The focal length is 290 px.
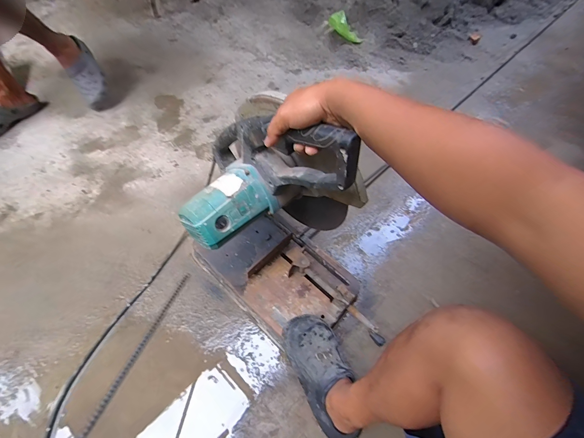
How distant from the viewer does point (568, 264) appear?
0.705ft

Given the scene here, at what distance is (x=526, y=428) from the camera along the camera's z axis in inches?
10.95

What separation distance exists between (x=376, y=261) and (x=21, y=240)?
3.537ft

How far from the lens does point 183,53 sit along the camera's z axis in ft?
4.673

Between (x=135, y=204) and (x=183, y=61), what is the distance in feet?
2.690

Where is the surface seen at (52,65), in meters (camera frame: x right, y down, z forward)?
(-1.091, -0.701, 1.332)

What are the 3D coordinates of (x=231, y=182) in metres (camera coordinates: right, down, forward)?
(-0.111, -0.067, 0.541)

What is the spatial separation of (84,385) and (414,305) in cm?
85.6

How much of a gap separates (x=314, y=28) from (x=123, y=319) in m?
1.666

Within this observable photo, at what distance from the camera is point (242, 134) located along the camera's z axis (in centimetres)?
50.5

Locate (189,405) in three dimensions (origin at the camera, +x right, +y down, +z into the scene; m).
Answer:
(-0.240, 0.436, 0.684)

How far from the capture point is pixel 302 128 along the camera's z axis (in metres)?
0.394

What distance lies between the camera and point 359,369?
0.745 meters

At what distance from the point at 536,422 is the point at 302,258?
0.524 m

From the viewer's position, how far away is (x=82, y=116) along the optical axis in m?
1.159

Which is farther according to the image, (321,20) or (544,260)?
(321,20)

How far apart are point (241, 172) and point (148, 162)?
0.669 meters

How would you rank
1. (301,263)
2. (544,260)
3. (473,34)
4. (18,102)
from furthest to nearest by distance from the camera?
(473,34) > (18,102) > (301,263) > (544,260)

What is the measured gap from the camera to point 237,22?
1.650m

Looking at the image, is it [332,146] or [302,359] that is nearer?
[332,146]

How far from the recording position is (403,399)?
0.411m

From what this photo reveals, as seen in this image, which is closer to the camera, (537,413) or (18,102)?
(537,413)

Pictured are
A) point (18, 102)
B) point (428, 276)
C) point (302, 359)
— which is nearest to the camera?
point (302, 359)
